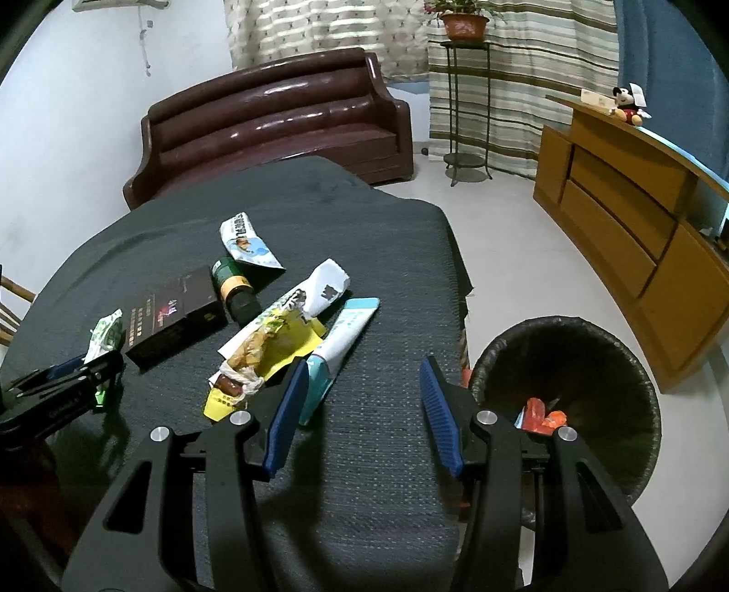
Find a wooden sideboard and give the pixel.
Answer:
(629, 213)

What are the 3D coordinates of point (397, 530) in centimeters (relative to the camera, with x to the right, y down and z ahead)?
(1.3, 9.5, 8.4)

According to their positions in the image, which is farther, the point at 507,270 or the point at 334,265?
the point at 507,270

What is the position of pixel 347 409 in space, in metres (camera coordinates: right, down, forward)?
(-0.008, 0.055, 0.128)

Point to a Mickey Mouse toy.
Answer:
[629, 106]

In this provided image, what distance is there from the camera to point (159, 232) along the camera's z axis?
1.031ft

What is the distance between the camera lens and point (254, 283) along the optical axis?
0.210m

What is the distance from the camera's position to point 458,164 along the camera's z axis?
5.095 feet

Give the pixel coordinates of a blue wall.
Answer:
(675, 59)

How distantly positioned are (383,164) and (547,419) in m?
1.605

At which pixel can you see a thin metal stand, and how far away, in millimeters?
(469, 113), 1483 millimeters

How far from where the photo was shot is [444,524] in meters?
0.084

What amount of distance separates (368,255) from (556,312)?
92.9cm

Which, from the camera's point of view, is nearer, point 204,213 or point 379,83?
point 204,213

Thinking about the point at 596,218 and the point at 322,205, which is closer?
the point at 322,205

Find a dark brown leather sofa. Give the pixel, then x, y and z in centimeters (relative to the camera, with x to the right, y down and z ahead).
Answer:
(272, 122), at (-62.7, -118.4, 159.0)

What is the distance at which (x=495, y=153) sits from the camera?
1.596 meters

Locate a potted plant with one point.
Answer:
[464, 19]

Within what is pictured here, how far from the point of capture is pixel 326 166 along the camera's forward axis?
1.473 feet

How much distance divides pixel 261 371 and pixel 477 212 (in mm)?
1459

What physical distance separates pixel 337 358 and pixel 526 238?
51.37 inches

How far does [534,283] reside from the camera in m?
0.953

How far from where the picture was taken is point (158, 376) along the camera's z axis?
151 mm
